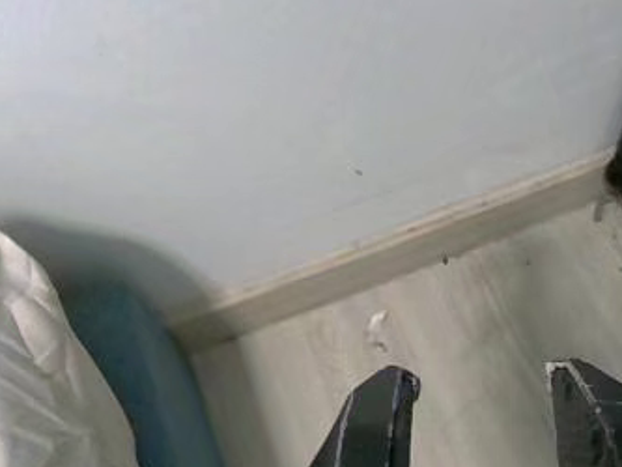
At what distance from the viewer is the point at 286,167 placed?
62.3 cm

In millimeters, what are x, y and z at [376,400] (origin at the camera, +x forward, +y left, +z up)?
(91, -8, -20)

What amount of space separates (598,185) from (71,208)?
1.739 ft

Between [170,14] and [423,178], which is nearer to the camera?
[170,14]

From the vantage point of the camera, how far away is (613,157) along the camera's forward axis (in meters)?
0.744

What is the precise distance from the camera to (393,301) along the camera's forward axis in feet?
2.667

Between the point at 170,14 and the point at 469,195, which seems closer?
the point at 170,14

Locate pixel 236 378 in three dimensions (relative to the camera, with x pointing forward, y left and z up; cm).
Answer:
(79.5, 7.6, -15.0)

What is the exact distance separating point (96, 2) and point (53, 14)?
24 millimetres

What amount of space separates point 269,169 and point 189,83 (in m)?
0.117

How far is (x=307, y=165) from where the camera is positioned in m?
0.630

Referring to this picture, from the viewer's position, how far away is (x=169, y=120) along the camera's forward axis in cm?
54.2

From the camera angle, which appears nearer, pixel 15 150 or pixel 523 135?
pixel 15 150

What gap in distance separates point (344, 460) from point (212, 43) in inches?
17.73

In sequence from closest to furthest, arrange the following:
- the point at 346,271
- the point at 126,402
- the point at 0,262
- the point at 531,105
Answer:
1. the point at 0,262
2. the point at 126,402
3. the point at 531,105
4. the point at 346,271

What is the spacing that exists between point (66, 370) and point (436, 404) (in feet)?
1.310

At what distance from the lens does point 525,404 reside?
730 millimetres

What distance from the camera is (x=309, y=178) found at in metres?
0.645

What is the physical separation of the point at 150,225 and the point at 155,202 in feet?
0.091

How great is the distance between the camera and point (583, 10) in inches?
22.83

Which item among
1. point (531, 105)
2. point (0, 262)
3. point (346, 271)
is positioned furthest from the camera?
point (346, 271)

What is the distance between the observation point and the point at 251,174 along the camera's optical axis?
2.027ft

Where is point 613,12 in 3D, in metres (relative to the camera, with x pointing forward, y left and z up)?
(0.593, -0.241, 0.178)
